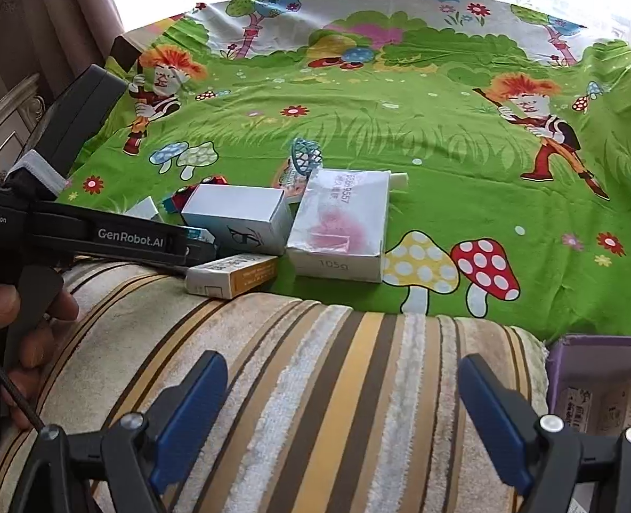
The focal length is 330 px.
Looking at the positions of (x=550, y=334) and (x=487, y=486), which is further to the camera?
(x=550, y=334)

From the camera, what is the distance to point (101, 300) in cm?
17.4

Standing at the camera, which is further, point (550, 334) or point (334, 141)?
point (334, 141)

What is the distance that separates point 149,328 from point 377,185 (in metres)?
0.19

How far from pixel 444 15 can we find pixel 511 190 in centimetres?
42.7

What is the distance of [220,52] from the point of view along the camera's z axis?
1.721 feet

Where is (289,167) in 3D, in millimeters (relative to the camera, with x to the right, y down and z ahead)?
(-26, -86, 311)

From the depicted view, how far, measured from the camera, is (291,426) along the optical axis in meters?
0.11

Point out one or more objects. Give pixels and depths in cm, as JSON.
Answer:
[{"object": "striped cushion", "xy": [328, 438], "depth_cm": 10.5}, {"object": "green cartoon-print sheet", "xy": [391, 134], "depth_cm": 34.2}]

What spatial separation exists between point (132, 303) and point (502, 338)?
21.4 cm

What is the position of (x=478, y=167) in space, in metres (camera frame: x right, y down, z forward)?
(0.164, -0.092, 0.296)

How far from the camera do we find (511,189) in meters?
0.27

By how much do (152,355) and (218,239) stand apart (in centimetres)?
14.0

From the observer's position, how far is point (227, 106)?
45.0 centimetres

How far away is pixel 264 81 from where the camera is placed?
492 mm

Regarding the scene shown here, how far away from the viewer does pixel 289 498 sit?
8.7cm

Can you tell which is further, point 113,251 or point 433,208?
point 433,208

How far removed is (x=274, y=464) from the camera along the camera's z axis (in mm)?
97
